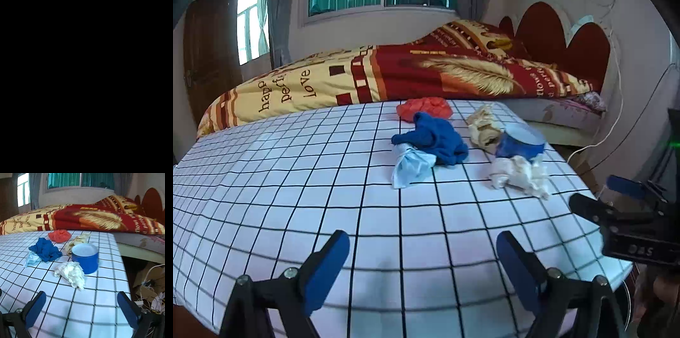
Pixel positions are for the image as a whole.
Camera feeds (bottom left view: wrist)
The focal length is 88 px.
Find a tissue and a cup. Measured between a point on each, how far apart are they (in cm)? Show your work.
Tissue: pixel (71, 273), depth ~ 18.9 cm
Cup: pixel (85, 258), depth ~ 20.1 cm
Offset in the image plane ~ 4.5 cm
Depth offset = 20.1 - 18.9 = 1.2 cm
Distance = sqrt(offset in the image plane**2 + depth offset**2) = sqrt(4.5**2 + 1.2**2) = 4.7 cm
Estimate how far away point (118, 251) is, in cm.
32.0
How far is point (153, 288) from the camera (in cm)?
62.0
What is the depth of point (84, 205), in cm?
82.6
